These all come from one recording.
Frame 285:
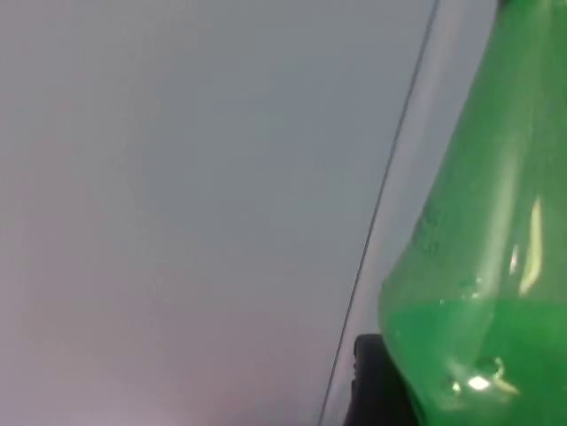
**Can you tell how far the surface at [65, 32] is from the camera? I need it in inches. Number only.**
12.7

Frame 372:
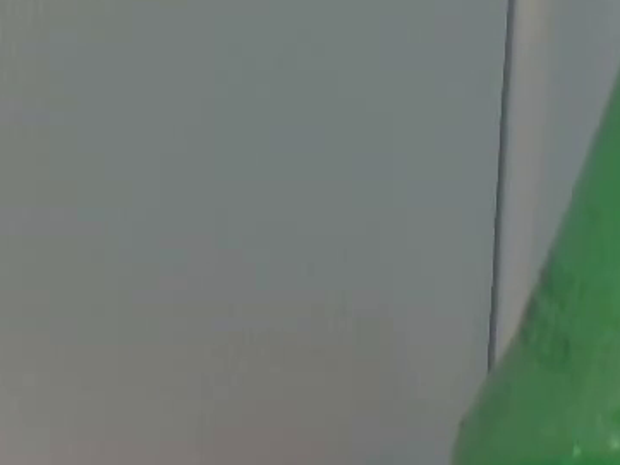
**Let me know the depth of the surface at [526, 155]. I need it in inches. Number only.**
13.9

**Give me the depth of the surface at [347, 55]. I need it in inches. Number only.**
12.4

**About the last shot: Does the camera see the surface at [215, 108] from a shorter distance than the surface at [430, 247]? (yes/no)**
yes

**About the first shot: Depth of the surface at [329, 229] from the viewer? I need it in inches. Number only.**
17.4

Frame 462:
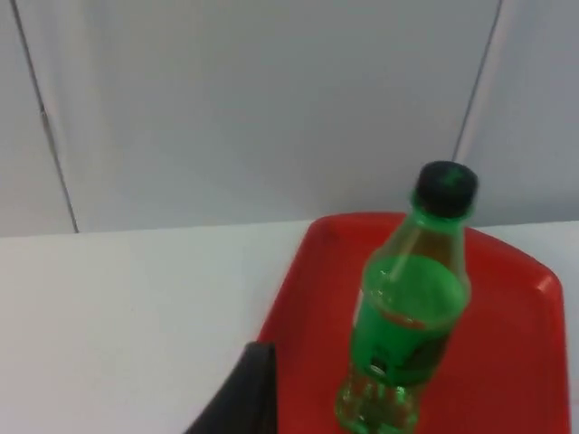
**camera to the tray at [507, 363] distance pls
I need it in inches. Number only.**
19.0

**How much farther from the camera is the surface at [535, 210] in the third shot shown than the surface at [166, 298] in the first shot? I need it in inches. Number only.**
9.0

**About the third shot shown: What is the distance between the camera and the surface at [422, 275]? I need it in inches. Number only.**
12.0

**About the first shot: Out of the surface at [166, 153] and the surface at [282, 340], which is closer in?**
surface at [166, 153]

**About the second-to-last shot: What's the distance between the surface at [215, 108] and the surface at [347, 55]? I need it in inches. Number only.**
1.7

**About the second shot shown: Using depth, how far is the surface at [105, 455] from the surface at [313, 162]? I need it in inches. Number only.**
4.3

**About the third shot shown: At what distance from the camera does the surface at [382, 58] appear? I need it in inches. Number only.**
19.2

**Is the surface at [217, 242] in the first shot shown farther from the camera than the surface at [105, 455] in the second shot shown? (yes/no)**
yes

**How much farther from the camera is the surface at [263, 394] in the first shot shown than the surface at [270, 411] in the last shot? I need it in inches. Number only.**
17.2

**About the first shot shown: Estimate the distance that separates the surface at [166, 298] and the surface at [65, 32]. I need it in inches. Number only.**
8.1

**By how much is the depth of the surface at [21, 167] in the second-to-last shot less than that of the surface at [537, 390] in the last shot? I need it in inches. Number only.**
7.2

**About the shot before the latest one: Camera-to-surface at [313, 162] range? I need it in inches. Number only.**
12.6

